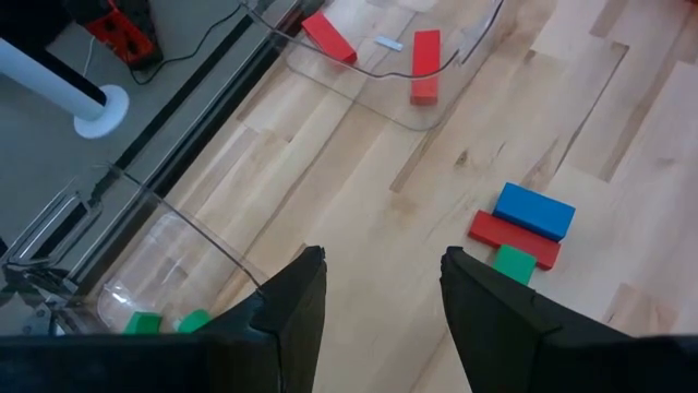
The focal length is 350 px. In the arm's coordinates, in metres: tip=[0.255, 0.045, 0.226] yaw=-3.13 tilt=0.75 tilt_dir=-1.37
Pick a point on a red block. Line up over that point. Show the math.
Red block: pixel (493, 230)
Going straight down, the gripper lands at: (409, 315)
Gap right in the picture ≈ 0.080 m
Gap up in the picture ≈ 0.070 m
Picture right, in the arm's axes = (cos(yaw), sin(yaw)) = (cos(-3.13), sin(-3.13)) = (-1.000, -0.012)
Picture up, in the arm's axes = (-sin(yaw), cos(yaw)) = (0.012, -1.000)
Move = gap right * picture right + gap up * picture up = 0.080 * (-1.000, -0.012) + 0.070 * (0.012, -1.000) = (-0.079, -0.071) m
Target = tip + move = (0.255, 0.045) + (-0.079, -0.071) = (0.176, -0.026) m
Length of the move = sqrt((-0.079)^2 + (-0.071)^2) = 0.106 m
Already lined up (within 0.02 m)? 0.106 >= 0.02, so no
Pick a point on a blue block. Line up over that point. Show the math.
Blue block: pixel (541, 214)
Going straight down, the gripper lands at: (409, 315)
Gap right in the picture ≈ 0.118 m
Gap up in the picture ≈ 0.079 m
Picture right, in the arm's axes = (cos(yaw), sin(yaw)) = (cos(-3.13), sin(-3.13)) = (-1.000, -0.012)
Picture up, in the arm's axes = (-sin(yaw), cos(yaw)) = (0.012, -1.000)
Move = gap right * picture right + gap up * picture up = 0.118 * (-1.000, -0.012) + 0.079 * (0.012, -1.000) = (-0.117, -0.080) m
Target = tip + move = (0.255, 0.045) + (-0.117, -0.080) = (0.138, -0.035) m
Length of the move = sqrt((-0.117)^2 + (-0.080)^2) = 0.142 m
Already lined up (within 0.02 m)? 0.142 >= 0.02, so no
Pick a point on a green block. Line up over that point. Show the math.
Green block: pixel (515, 262)
Going straight down, the gripper lands at: (409, 315)
Gap right in the picture ≈ 0.090 m
Gap up in the picture ≈ 0.039 m
Picture right, in the arm's axes = (cos(yaw), sin(yaw)) = (cos(-3.13), sin(-3.13)) = (-1.000, -0.012)
Picture up, in the arm's axes = (-sin(yaw), cos(yaw)) = (0.012, -1.000)
Move = gap right * picture right + gap up * picture up = 0.090 * (-1.000, -0.012) + 0.039 * (0.012, -1.000) = (-0.090, -0.040) m
Target = tip + move = (0.255, 0.045) + (-0.090, -0.040) = (0.165, 0.005) m
Length of the move = sqrt((-0.090)^2 + (-0.040)^2) = 0.098 m
Already lined up (within 0.02 m)? 0.098 >= 0.02, so no
